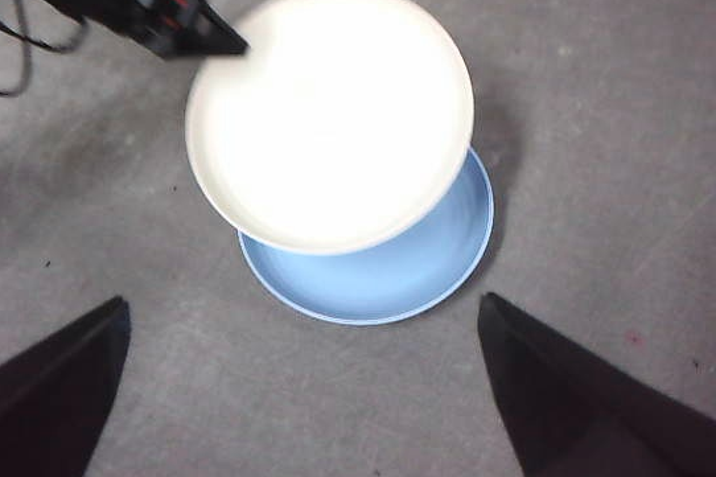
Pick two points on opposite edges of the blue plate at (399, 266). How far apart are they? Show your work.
Physical size ~ 17.2 cm
Opposite edges: (272, 294), (492, 215)
Size in the image = sqrt((492 - 272)**2 + (294 - 215)**2) = 234 px
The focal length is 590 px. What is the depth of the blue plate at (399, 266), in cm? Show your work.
Depth = focal length * physical size / size in the image = 590 * 17.2 / 234 = 43.4 cm
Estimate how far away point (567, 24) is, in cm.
56.3
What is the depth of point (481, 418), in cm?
39.0
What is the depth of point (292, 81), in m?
0.424
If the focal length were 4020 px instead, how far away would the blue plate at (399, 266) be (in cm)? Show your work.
Depth = focal length * physical size / size in the image = 4020 * 17.2 / 234 = 295.5 cm
